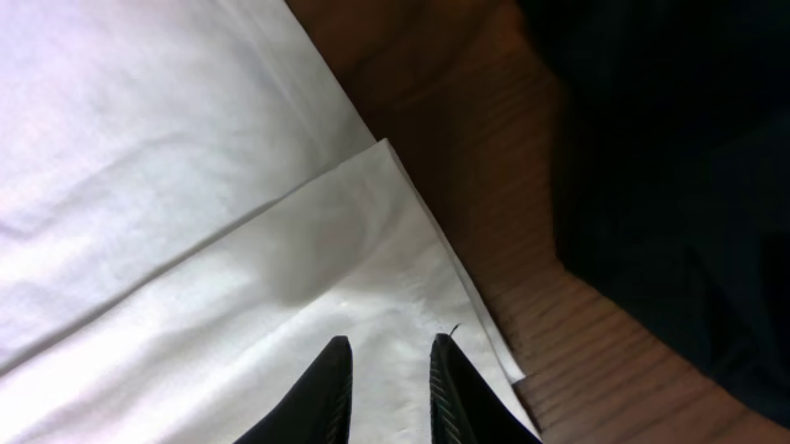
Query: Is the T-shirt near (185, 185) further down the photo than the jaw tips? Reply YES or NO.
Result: NO
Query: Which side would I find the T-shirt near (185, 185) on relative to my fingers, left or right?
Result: Left
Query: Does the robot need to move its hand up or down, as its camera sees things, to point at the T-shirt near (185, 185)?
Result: Up
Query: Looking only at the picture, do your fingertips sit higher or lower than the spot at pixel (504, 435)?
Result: Higher
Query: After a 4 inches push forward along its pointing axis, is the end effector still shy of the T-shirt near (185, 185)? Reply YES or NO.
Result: NO
